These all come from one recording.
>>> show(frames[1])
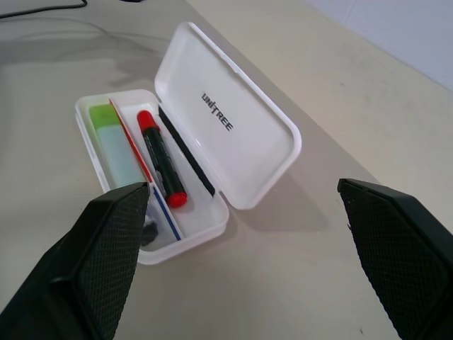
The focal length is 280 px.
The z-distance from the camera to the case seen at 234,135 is ten inches.
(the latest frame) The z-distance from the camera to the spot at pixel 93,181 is ten inches.
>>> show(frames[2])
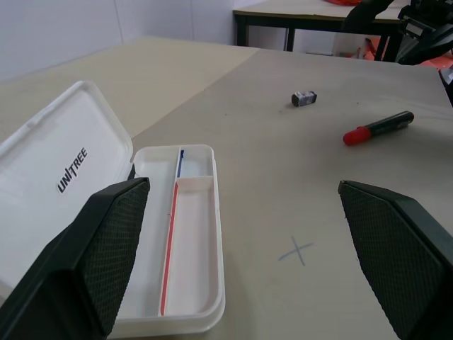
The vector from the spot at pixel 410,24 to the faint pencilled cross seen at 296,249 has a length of eleven inches.
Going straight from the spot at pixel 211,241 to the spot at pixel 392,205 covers six inches.
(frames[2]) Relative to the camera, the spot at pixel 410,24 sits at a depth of twelve inches.
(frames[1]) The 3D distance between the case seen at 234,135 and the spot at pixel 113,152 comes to five inches.
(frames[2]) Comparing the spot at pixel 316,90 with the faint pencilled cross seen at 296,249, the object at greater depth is the spot at pixel 316,90.
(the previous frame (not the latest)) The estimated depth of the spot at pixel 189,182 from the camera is eleven inches.
